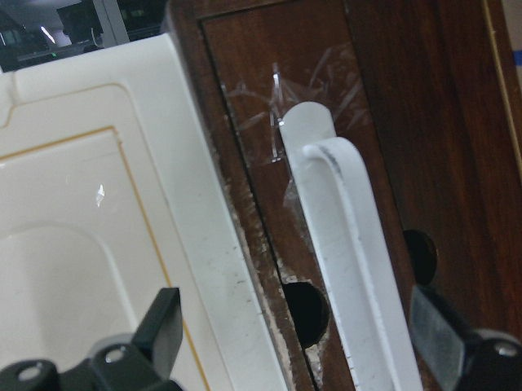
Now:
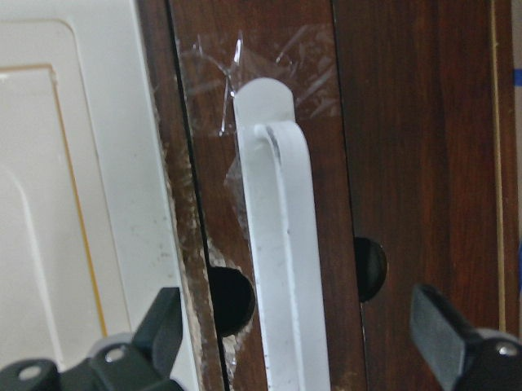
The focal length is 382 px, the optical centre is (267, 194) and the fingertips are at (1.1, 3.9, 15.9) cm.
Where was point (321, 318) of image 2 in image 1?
[400, 311]
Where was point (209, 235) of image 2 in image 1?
[278, 255]
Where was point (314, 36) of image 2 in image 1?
[338, 55]
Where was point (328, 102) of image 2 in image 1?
[360, 112]
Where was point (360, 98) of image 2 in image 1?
[387, 103]
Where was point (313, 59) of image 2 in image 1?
[341, 76]
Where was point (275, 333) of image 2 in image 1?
[353, 334]
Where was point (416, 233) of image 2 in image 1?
[456, 216]
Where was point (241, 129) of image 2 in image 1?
[291, 152]
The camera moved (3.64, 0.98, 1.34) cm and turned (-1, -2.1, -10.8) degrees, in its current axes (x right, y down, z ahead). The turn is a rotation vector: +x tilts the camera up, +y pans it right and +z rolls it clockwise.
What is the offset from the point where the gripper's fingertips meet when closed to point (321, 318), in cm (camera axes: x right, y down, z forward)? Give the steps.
Match in image 1: (400, 311)
Lens distortion: small
With the camera's turn undone = (400, 311) rotated by (1, 2.1, 10.8) degrees = (391, 329)
Parallax in x = 391 − 321 = 70 px
Pixels from centre = 391 − 267 = 124 px
Depth = (focal length × move right − pixels from centre × move ahead) ÷ parallax = (382 × 3.64 − 124 × 1.34) ÷ 70 = (1390.48 − 166.16) ÷ 70 = 1224.32 ÷ 70 = 17.5 cm
Right of the camera = (x − centre x) × depth ÷ focal length = (321 − 267) × 17.5 ÷ 382 = 2.5 cm
Down from the camera = (y − centre y) × depth ÷ focal length = (318 − 194) × 17.5 ÷ 382 = 5.7 cm
Offset = (right, down, depth) − fingertips = (2.5, 5.7, 17.5) − (1.1, 3.9, 15.9) = (1.4, 1.8, 1.6) cm
Between the fingers? no
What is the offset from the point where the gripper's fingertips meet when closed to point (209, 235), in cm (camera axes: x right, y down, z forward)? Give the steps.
Match in image 1: (278, 255)
Lens distortion: small
With the camera's turn undone = (278, 255) rotated by (1, 2.1, 10.8) degrees = (281, 251)
Parallax in x = 281 − 209 = 72 px
Pixels from centre = 281 − 267 = 14 px
Depth = (focal length × move right − pixels from centre × move ahead) ÷ parallax = (382 × 3.64 − 14 × 1.34) ÷ 72 = (1390.48 − 18.76) ÷ 72 = 1371.72 ÷ 72 = 19.1 cm
Right of the camera = (x − centre x) × depth ÷ focal length = (209 − 267) × 19.1 ÷ 382 = -2.9 cm
Down from the camera = (y − centre y) × depth ÷ focal length = (235 − 194) × 19.1 ÷ 382 = 2.1 cm
Offset = (right, down, depth) − fingertips = (-2.9, 2.1, 19.1) − (1.1, 3.9, 15.9) = (-4.0, -1.8, 3.2) cm
Between the fingers? no
